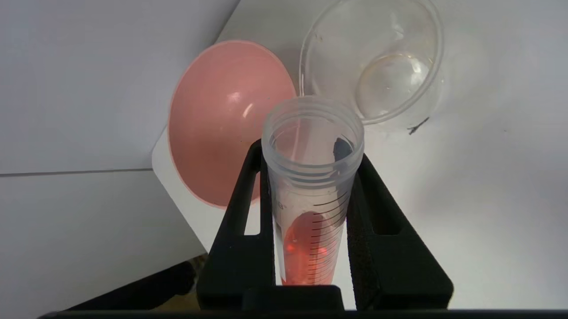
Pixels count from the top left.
Distance of the surface at [96, 22] relative to the surface at [54, 124]? Answer: roughly 11.6 cm
Could you check which is nearer to the camera, the surface at [96, 22] or the surface at [40, 279]? Answer: the surface at [96, 22]
From this vantage point, how far off is the surface at [446, 246]? Answer: roughly 23.7 cm
Depth-wise, how much farther is the surface at [20, 288] than the surface at [243, 53]? Answer: roughly 16.3 cm
